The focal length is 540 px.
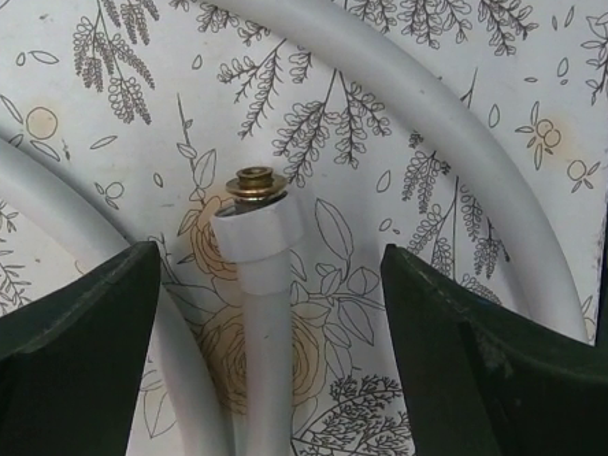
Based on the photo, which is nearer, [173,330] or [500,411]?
[500,411]

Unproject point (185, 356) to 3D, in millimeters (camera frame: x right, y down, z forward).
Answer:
(-36, 38, 161)

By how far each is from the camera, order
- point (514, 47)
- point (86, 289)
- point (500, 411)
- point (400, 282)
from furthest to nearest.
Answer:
point (514, 47) > point (400, 282) > point (86, 289) > point (500, 411)

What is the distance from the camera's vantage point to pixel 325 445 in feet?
0.60

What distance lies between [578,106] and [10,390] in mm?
159

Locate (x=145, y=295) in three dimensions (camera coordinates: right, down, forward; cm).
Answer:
(-4.0, 1.7, 13.6)

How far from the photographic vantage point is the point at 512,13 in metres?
0.15

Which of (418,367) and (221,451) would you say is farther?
(221,451)

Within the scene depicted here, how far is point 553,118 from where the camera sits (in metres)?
0.16

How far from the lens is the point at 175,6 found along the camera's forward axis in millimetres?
143

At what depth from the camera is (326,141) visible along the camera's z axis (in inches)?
6.13

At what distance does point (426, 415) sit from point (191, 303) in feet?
0.27

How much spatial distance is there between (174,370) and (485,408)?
10.6 centimetres

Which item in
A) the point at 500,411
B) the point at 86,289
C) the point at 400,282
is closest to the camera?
the point at 500,411

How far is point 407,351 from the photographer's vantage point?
0.12m

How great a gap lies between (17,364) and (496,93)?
0.14m

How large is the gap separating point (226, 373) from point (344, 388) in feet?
0.12

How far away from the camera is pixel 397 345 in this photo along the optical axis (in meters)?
0.14

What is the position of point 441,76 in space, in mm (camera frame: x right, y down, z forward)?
(39, -43, 153)

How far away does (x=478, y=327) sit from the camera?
0.09 metres

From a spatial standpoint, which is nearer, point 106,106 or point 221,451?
point 106,106

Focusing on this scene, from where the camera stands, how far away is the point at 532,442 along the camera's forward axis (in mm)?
67

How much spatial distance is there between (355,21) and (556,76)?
0.06 m
